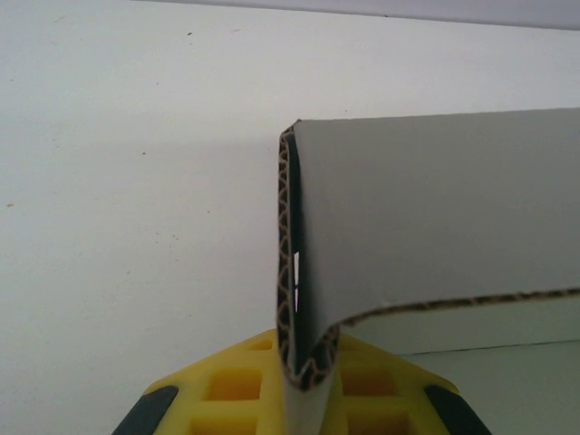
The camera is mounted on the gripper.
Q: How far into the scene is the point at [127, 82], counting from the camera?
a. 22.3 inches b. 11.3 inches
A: b
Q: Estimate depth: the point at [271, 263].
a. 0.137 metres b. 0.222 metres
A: b
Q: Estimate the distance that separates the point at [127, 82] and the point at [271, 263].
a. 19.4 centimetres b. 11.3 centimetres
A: a
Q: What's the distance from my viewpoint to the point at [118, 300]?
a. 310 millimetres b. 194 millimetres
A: b
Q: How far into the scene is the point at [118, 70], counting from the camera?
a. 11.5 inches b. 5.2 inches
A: a
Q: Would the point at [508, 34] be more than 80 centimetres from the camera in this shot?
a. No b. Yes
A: a
